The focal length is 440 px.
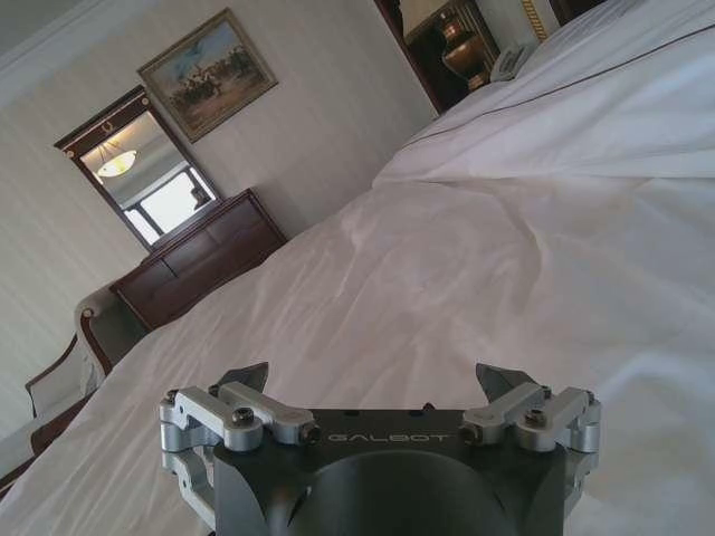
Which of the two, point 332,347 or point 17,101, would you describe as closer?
point 332,347

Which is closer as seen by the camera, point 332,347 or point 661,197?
point 661,197

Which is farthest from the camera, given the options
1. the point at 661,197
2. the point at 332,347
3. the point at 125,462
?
the point at 125,462

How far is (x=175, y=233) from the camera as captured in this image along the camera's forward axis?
3.212 meters

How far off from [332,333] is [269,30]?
3200mm

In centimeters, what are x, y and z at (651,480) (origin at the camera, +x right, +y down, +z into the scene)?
(14.8, 10.3, 21.4)

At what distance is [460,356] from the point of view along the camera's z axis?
387 mm

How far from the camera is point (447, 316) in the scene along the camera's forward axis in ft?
1.500

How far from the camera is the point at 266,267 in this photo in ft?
4.452

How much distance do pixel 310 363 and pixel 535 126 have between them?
0.463m

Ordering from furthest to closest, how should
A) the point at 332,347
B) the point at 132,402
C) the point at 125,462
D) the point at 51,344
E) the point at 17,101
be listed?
1. the point at 51,344
2. the point at 17,101
3. the point at 132,402
4. the point at 125,462
5. the point at 332,347

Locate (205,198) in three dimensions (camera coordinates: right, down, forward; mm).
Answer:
(-1107, -553, 3285)

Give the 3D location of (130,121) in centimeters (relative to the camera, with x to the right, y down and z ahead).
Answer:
(-157.9, -107.2, 308.7)

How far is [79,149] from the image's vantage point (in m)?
3.066

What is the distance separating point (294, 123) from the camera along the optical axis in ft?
10.838

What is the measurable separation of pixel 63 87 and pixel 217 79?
1.038 m

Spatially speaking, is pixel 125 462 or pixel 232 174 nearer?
pixel 125 462

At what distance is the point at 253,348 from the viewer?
2.394 feet

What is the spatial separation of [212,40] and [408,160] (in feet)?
8.309

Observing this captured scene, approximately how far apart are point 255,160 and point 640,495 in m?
3.359

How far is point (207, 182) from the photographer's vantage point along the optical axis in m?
3.254

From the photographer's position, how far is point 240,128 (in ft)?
10.660

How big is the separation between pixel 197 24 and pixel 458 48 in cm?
197.0
